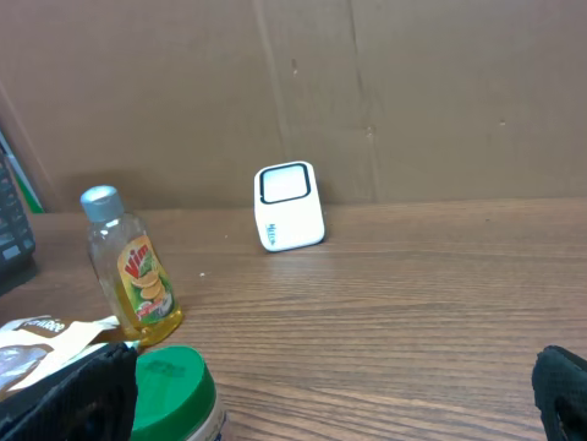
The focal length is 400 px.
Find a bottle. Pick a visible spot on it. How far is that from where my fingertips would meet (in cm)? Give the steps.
Where the fingertips would meet: at (344, 364), depth ~ 9.5 cm
Bottle: at (132, 276), depth ~ 38.1 cm
Forward = object depth - fingertip depth = 38.1 - 9.5 = 28.6 cm
Right of the fingertips ~ -20.5 cm
Down from the fingertips ~ 2.0 cm
Total distance = sqrt(forward**2 + right**2 + down**2) = sqrt(28.6**2 + (-20.5)**2 + 2.0**2) = 35.2 cm
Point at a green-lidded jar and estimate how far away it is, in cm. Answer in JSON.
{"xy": [179, 415], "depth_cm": 22.5}
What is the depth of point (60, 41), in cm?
71.2
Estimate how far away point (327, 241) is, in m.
0.557
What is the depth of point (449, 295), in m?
0.407
